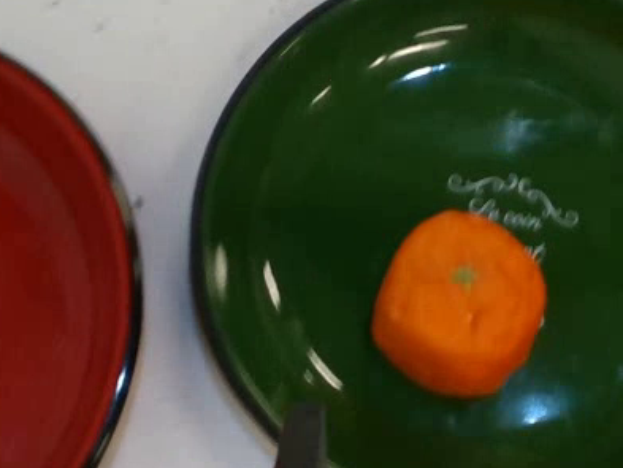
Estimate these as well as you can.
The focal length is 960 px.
### Compute the depth of the spot at (359, 272) in camera coordinates. Tell me briefly.
Roughly 38.1 centimetres from the viewpoint.

### If I'm looking through this camera, how far away is the spot at (40, 413)? Tell me briefly.
Its depth is about 37.0 centimetres.

### Report the depth value at the spot at (78, 306). Tell me briefly.
Its depth is about 38.1 centimetres.

